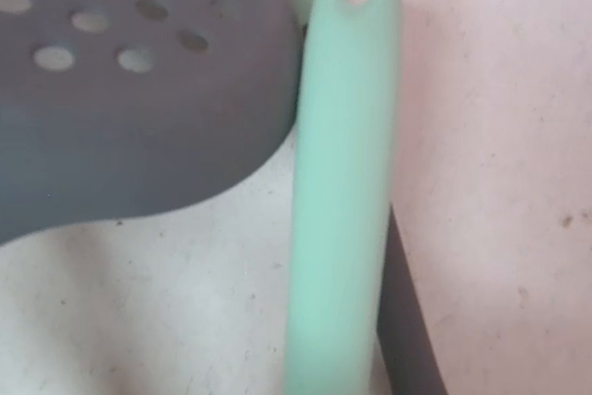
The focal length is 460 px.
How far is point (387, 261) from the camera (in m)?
0.123
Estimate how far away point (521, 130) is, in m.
0.138
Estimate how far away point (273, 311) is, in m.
0.132
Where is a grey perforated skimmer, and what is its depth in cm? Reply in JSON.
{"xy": [29, 28], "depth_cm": 8.5}
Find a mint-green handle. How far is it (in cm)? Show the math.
Location: (353, 42)
Edges: (293, 201), (388, 208)
Apparent span = √((388 − 293)² + (208 − 201)²) = 95 px
Physical span ≈ 2.1 cm
Distance from the camera = focal length × physical span / apparent span = 460 × 2.1 / 95 = 10.2 cm
